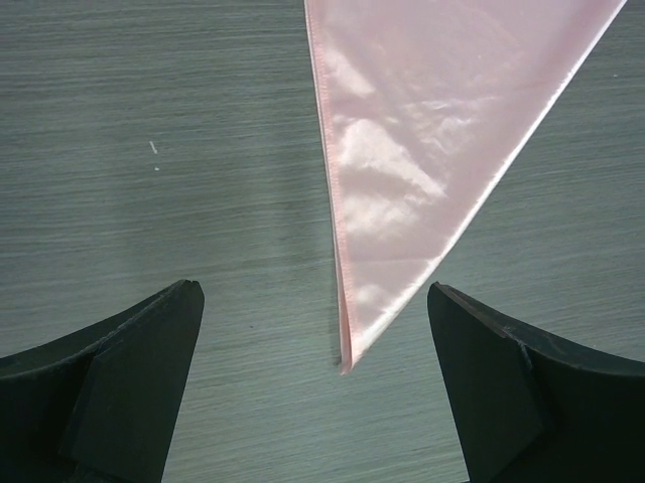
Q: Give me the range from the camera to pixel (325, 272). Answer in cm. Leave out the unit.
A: 34.5
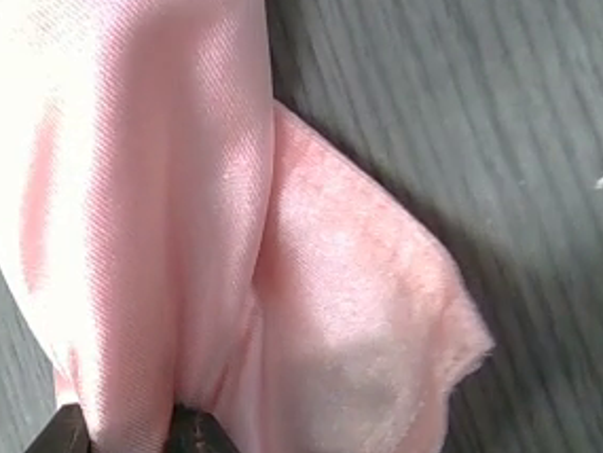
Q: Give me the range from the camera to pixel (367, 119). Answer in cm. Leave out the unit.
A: 12.9
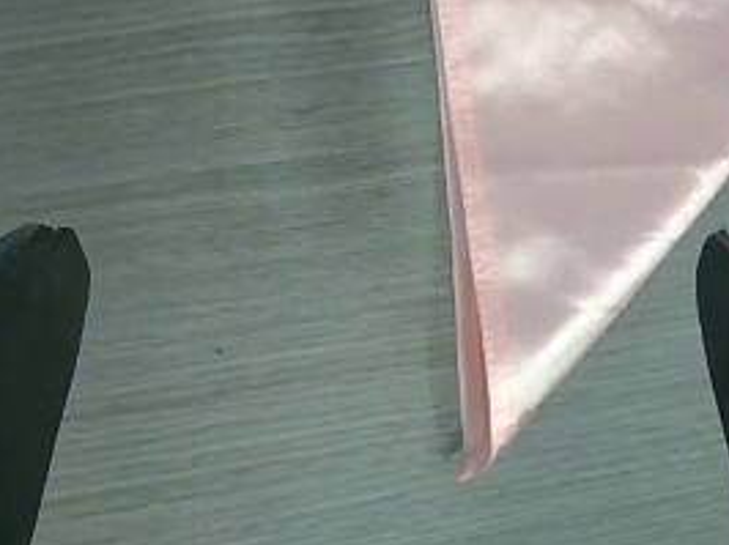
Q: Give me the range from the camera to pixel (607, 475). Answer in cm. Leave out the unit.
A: 36.5
